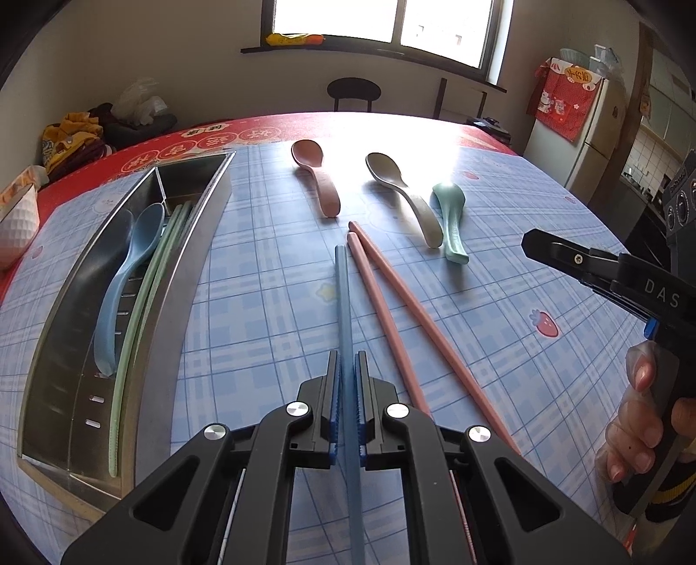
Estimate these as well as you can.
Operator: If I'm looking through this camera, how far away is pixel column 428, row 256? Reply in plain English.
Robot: That's 7.8 inches.
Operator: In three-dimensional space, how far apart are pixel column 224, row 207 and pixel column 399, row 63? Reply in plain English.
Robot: About 53.6 inches apart.
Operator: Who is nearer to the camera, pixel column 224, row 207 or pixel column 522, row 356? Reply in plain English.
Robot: Pixel column 522, row 356 is closer.
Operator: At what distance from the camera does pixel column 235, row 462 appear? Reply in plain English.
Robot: Close to 2.5 inches.
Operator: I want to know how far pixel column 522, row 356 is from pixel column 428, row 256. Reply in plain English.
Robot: Close to 4.0 inches.
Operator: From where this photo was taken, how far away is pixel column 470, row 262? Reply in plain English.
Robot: About 7.9 inches.
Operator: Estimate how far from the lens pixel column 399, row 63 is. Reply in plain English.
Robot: It's roughly 38.4 inches from the lens.
